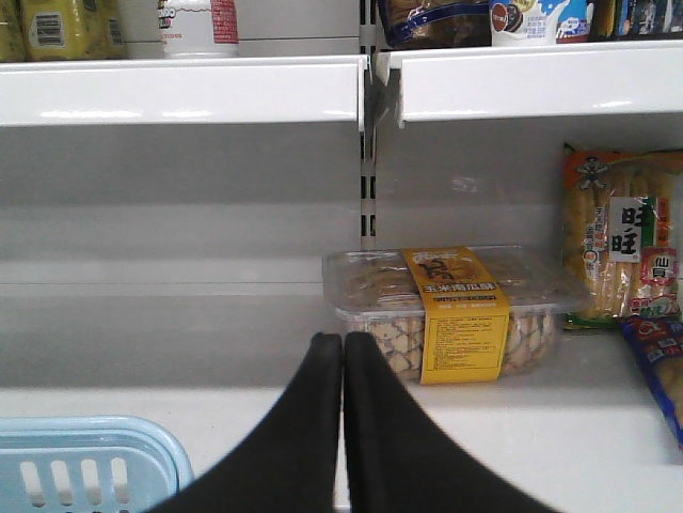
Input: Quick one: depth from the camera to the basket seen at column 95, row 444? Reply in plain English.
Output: The depth is 30.8 centimetres.
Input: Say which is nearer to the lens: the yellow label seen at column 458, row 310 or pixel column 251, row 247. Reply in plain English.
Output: It's the yellow label seen at column 458, row 310.
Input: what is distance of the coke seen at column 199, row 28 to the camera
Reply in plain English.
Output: Roughly 34.4 centimetres from the viewpoint.
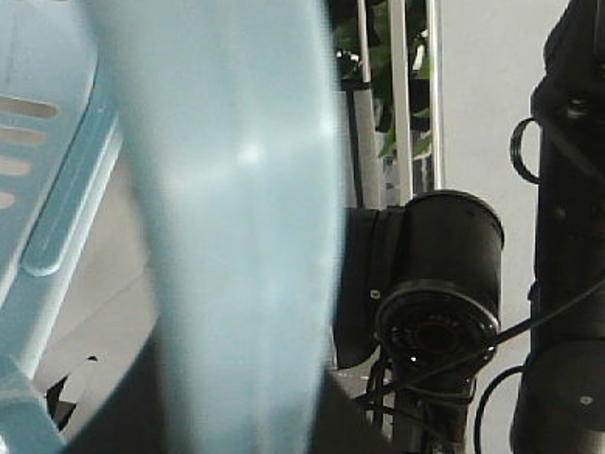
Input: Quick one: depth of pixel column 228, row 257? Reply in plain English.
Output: The depth is 6.1 centimetres.
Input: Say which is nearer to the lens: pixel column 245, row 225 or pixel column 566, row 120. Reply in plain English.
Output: It's pixel column 245, row 225.
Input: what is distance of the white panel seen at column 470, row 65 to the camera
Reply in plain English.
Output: Roughly 109.4 centimetres from the viewpoint.
